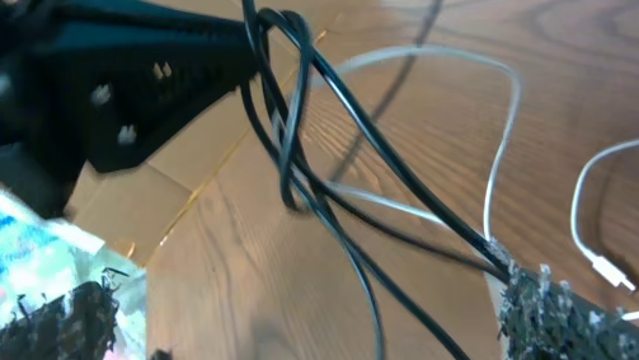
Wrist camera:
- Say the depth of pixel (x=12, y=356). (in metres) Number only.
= 0.063
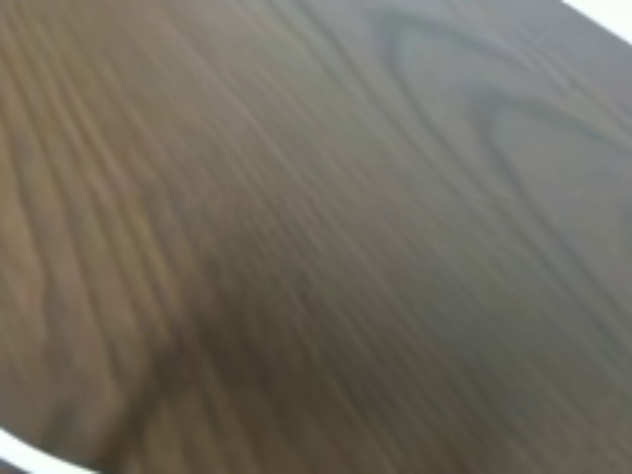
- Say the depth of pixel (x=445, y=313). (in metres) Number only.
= 0.368
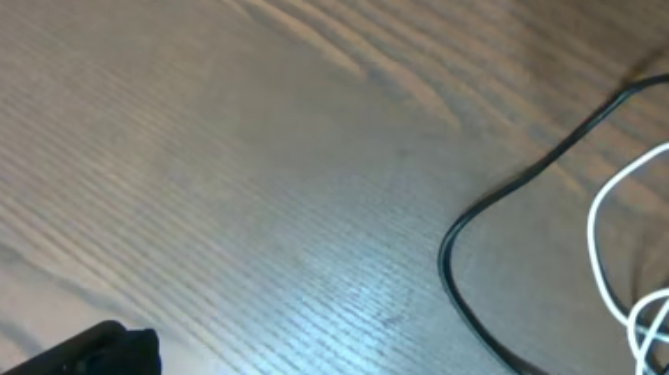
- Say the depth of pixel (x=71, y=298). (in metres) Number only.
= 0.368
